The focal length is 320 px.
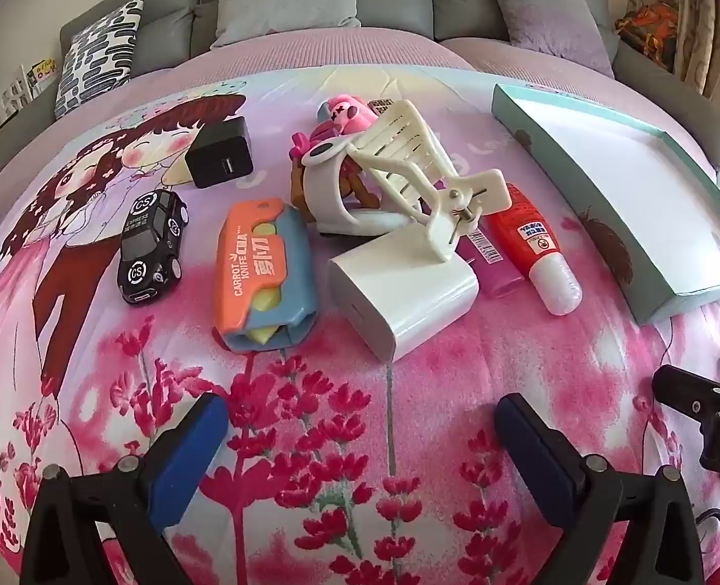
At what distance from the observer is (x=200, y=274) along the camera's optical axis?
140 mm

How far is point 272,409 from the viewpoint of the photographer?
103 mm

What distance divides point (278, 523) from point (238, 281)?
0.282ft

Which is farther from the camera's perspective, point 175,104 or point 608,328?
point 175,104

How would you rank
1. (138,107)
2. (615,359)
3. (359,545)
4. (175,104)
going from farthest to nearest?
(138,107) → (175,104) → (615,359) → (359,545)

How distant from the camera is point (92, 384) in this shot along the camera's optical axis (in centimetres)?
10.4

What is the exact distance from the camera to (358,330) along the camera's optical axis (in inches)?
4.77

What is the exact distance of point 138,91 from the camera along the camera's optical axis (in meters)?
0.469

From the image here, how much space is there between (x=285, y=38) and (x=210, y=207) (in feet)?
2.100

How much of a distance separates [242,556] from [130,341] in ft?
0.343

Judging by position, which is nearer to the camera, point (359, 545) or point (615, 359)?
point (359, 545)

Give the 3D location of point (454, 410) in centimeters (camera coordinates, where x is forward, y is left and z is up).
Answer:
(10.1, -3.3, -4.0)

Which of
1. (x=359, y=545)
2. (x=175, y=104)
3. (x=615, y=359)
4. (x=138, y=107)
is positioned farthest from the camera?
(x=138, y=107)

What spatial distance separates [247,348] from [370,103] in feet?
0.703

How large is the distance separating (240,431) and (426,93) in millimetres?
324

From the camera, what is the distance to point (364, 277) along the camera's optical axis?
0.350ft

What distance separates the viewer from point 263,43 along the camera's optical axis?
0.523 metres

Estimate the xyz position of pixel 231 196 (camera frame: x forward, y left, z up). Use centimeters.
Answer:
(17.8, 7.9, 6.0)

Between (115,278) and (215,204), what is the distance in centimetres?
7.6

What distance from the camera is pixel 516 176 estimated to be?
0.185 metres

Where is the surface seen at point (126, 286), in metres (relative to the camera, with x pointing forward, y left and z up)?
(0.121, 0.110, 0.004)

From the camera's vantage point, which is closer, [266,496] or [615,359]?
[266,496]

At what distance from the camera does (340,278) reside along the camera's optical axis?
11.3 cm
